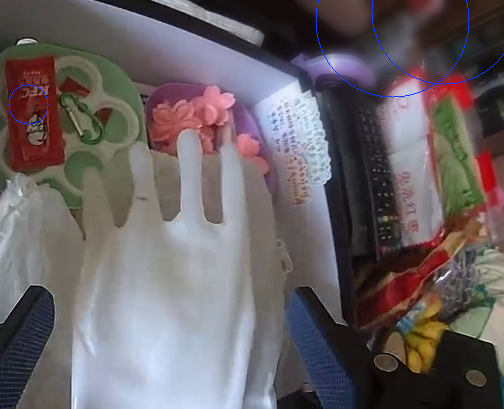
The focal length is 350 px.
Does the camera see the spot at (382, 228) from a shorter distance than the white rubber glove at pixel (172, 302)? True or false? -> false
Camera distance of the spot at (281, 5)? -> Its depth is about 1015 mm.
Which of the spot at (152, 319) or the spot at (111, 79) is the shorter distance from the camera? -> That's the spot at (152, 319).
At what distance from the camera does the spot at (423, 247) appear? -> 365 mm, roughly.
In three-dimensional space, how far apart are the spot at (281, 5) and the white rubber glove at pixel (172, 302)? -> About 1116 mm apart.
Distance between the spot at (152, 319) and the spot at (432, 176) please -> approx 338 mm
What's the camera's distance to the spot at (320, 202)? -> Its depth is about 325 mm.
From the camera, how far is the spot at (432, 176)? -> Roughly 357 mm from the viewpoint.
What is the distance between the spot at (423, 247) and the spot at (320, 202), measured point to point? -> About 149 mm.
